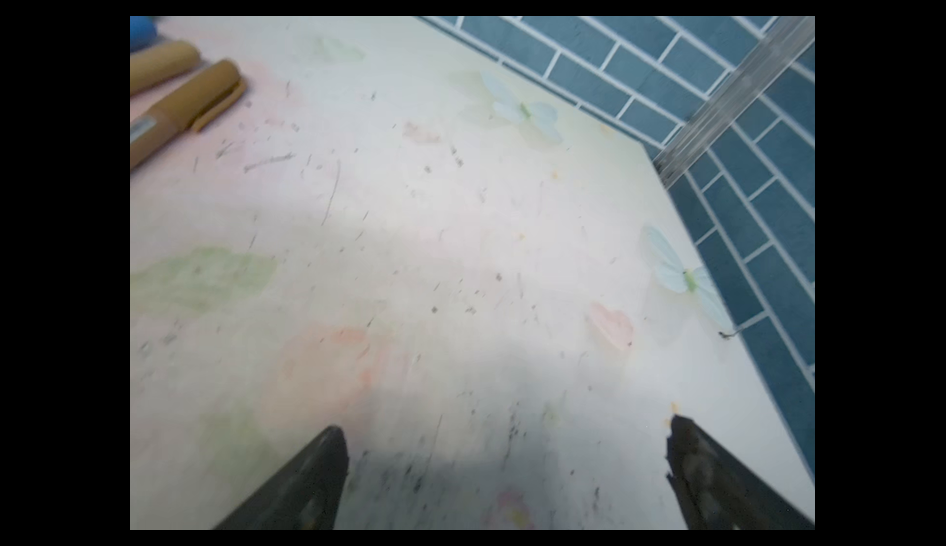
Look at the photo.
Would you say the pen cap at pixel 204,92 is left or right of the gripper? left
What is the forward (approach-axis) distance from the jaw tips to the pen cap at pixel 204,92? about 13.1 centimetres
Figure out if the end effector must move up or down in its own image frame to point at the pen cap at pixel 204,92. up
